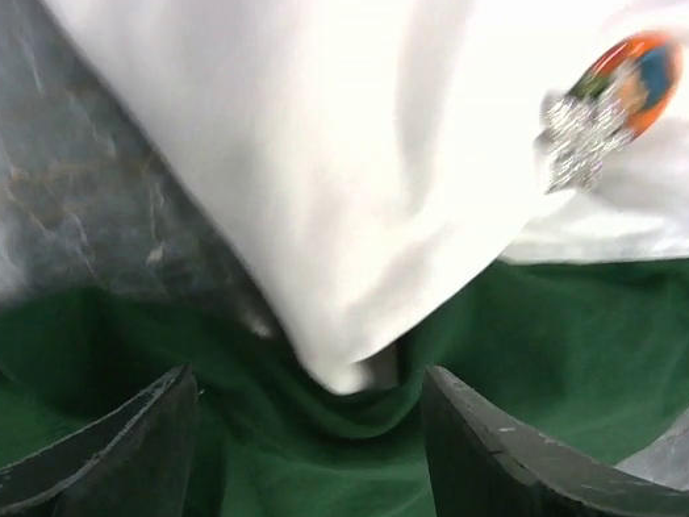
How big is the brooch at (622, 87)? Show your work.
Physical size ≈ 5.7 cm
Edges: (549, 159), (670, 41)
Size in the image = sqrt((670 - 549)^2 + (159 - 41)^2) = 169 px
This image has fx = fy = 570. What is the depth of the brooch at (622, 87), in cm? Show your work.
Depth = focal length * physical size / size in the image = 570 * 5.7 / 169 = 19.2 cm
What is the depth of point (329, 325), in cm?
16.3
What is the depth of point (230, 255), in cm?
17.9
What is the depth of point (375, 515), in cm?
22.3
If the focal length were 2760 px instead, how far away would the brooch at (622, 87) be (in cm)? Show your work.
Depth = focal length * physical size / size in the image = 2760 * 5.7 / 169 = 93.1 cm
